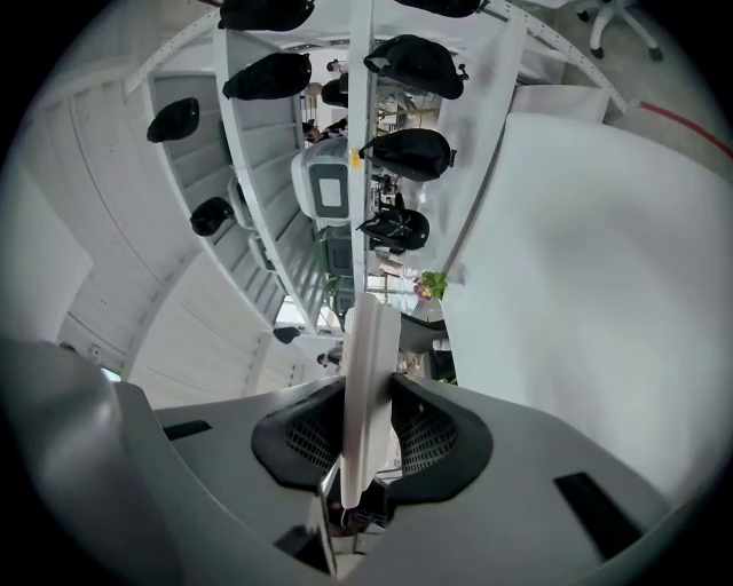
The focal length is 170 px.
- farther-by pixel <393, 226> vs the calculator seen at <369, 366>: 522 millimeters
- camera range to pixel <212, 331>: 1752 millimeters
- camera-nearest of pixel <227, 319> and pixel <258, 385>: pixel <227, 319>
- depth of pixel <238, 394>: 2085 millimeters
- depth of pixel <354, 414>: 83 millimeters
- pixel <363, 331> depth estimate: 94 millimeters
